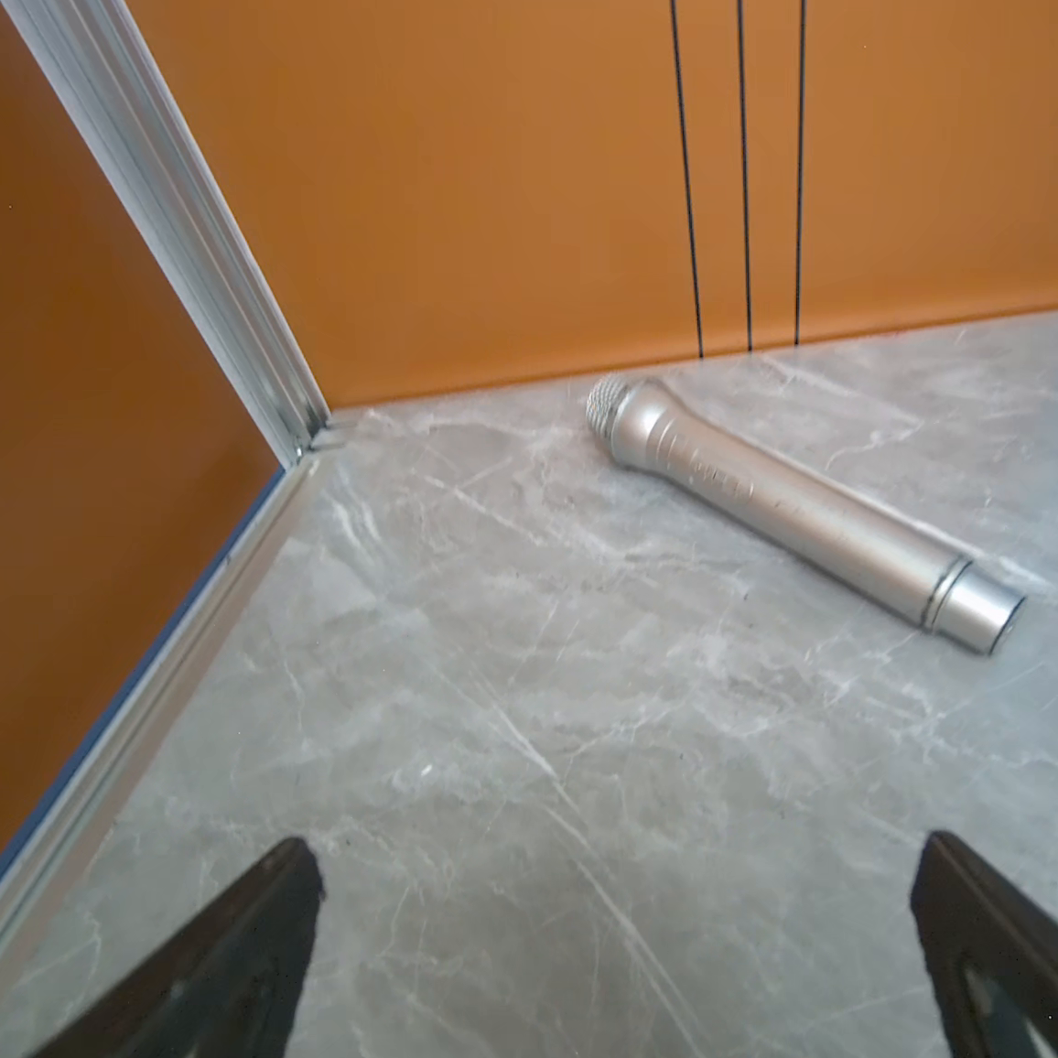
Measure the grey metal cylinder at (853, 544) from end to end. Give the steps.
True size ≈ 22.4 cm
Opposite edges: (590, 395), (1004, 630)
Apparent size = √((1004 - 590)² + (630 - 395)²) = 476 px
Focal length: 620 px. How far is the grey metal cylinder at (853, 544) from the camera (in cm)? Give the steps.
Distance from the camera = focal length · true size / apparent size = 620 · 22.4 / 476 = 29.2 cm
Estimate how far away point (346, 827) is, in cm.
23.3
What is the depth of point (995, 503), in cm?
29.4
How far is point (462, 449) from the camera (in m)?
0.411
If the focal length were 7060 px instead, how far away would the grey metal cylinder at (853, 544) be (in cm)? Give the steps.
Distance from the camera = focal length · true size / apparent size = 7060 · 22.4 / 476 = 332.2 cm
